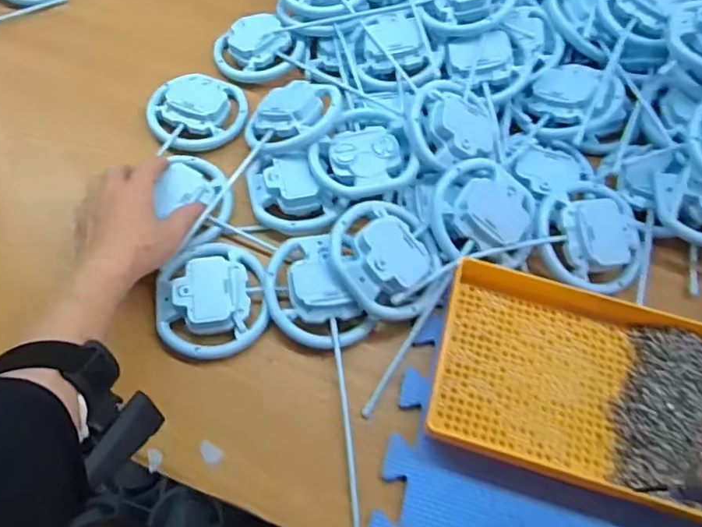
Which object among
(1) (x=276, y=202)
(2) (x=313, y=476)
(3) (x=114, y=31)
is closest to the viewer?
(2) (x=313, y=476)

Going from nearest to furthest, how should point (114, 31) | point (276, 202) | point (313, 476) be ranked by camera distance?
1. point (313, 476)
2. point (276, 202)
3. point (114, 31)

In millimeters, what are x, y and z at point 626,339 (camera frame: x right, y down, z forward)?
(232, 62, 500)

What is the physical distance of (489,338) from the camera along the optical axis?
1.615ft

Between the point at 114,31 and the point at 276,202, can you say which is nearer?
the point at 276,202

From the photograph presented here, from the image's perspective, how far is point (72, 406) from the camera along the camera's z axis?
33.8cm

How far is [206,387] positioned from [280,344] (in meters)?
0.07

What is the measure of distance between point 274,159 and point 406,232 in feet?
0.51

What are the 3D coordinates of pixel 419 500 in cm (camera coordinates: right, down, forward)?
(5.0, 17.6, 44.4)

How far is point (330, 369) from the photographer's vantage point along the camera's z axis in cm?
48.3

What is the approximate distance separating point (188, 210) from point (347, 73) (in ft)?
0.78

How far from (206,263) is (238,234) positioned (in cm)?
5.0

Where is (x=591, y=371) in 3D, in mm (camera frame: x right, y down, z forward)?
(197, 87, 488)

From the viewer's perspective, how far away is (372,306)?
474 millimetres

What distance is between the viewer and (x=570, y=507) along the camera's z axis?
45.7 cm

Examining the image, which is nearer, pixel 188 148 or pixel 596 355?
pixel 596 355

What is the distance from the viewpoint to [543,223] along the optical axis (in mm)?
534

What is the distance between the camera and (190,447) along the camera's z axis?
1.479ft

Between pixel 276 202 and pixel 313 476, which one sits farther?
pixel 276 202

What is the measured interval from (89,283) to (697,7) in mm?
603

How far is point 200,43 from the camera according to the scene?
70.0cm

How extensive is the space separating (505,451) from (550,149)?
308mm

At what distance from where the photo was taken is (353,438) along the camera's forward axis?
18.01 inches
